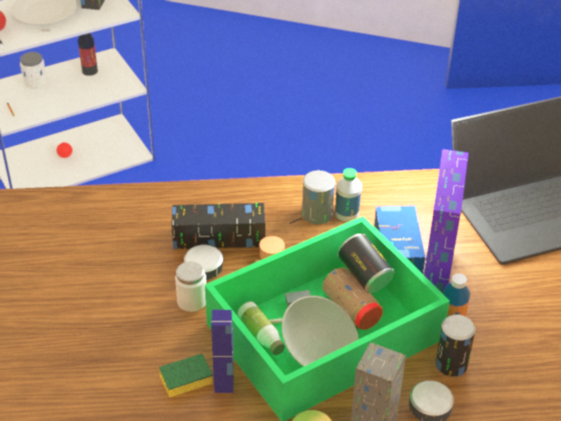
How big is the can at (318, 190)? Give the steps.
Real size ~ 12.4 cm
Opposite edges: (317, 224), (319, 171)
Apparent size = sqrt((319 - 317)**2 + (224 - 171)**2) = 53 px
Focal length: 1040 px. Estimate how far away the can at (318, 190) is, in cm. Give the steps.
Depth = focal length * real size / apparent size = 1040 * 12.4 / 53 = 243.3 cm
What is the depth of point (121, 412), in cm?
203.4
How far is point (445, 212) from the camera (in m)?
2.05
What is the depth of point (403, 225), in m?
2.36
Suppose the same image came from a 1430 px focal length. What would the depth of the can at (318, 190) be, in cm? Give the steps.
Depth = focal length * real size / apparent size = 1430 * 12.4 / 53 = 334.6 cm
